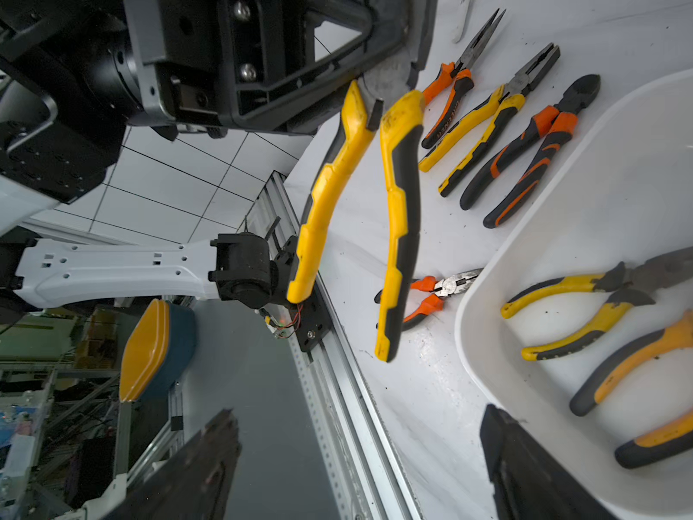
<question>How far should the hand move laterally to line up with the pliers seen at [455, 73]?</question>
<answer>right 123 mm</answer>
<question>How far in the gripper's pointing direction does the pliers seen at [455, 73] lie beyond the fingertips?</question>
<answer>around 389 mm</answer>
